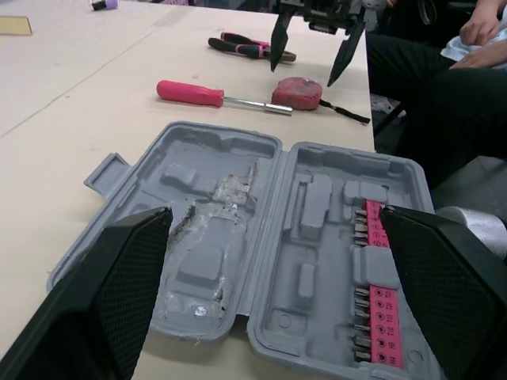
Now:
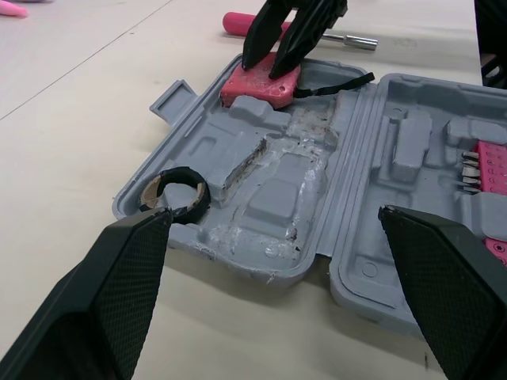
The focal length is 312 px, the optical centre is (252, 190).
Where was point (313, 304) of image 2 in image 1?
[237, 357]
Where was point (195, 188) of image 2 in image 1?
hidden
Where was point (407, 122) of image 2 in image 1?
[312, 186]
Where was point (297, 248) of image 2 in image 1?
[223, 308]
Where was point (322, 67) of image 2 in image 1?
[243, 135]
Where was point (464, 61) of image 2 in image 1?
[360, 125]
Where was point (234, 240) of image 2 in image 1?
[167, 305]
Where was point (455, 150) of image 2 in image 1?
[350, 208]
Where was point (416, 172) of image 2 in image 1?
[319, 230]
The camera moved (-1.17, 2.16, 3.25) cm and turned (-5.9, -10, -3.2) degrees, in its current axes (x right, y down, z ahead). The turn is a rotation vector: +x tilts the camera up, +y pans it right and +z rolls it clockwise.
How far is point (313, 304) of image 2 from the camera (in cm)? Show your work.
Match in image 1: (237, 357)
Lens distortion: small
With the camera's turn undone = (237, 357) rotated by (5.9, 10, 3.2) degrees = (283, 319)
Parallax in x = 283 - 313 = -30 px
Pixels from centre = 283 - 252 = 31 px
Depth = (focal length × move right - pixels from centre × move ahead) / parallax = (312 × (-1.17) - 31 × 3.25) / (-30) = (-365.04 - 100.75) / (-30) = -465.79 / (-30) = 15.5 cm
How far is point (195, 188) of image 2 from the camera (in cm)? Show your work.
Match in image 1: hidden, so can't triangulate
Depth by eye ≈ 19.6 cm
